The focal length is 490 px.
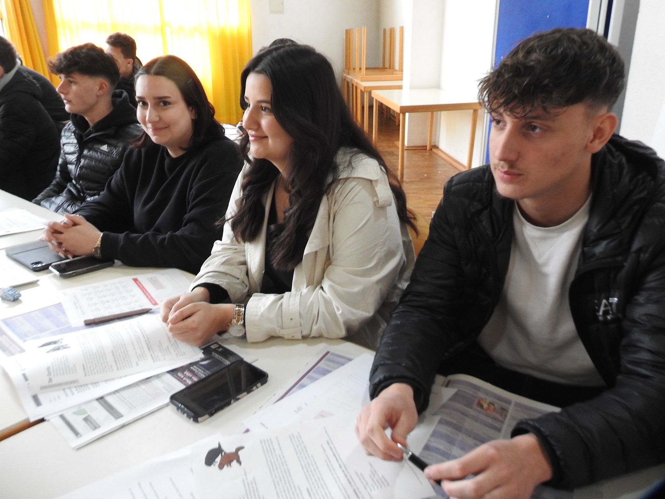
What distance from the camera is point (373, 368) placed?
0.81m

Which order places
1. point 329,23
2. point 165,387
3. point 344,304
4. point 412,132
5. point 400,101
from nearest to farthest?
point 165,387, point 344,304, point 400,101, point 412,132, point 329,23

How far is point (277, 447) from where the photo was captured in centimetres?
68

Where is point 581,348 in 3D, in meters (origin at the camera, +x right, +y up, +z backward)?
(0.46, -0.18, -0.93)

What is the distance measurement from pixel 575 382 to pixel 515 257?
0.26m

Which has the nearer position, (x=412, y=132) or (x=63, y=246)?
(x=63, y=246)

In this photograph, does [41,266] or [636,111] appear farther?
[636,111]

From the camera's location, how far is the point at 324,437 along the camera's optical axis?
70cm

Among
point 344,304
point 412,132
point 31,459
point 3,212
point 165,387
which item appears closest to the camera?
point 31,459

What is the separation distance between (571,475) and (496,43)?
2.65m

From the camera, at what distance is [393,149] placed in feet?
17.7

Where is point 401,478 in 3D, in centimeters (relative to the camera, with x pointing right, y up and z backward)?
(9, -29, -63)

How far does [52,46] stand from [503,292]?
574 cm

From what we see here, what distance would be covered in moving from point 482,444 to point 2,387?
78 centimetres

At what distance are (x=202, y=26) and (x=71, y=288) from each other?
5711 millimetres

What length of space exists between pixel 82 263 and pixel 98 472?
0.80 m

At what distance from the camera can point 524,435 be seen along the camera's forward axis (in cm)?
66

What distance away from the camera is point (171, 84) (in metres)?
1.53

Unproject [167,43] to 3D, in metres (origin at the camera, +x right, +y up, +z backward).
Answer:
(-2.03, 2.52, -5.92)

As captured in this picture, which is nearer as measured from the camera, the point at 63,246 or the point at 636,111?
the point at 63,246

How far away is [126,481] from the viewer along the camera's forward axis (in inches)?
24.9

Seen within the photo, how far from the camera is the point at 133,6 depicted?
5.56 m

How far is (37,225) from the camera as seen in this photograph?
1631 millimetres
